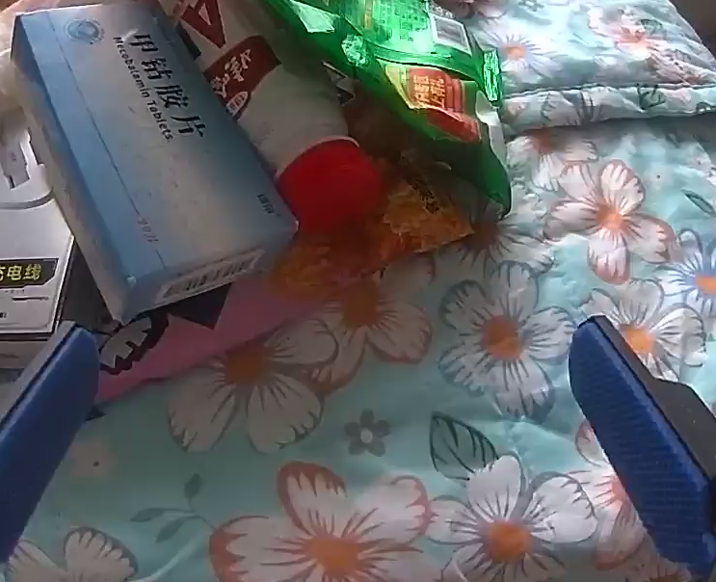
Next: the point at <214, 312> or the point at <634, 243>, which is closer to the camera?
point at <214, 312>
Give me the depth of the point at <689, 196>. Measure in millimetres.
297
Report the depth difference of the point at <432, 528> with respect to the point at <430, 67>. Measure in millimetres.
-67
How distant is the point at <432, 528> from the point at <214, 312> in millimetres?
115
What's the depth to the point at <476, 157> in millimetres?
251
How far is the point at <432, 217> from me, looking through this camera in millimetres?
255
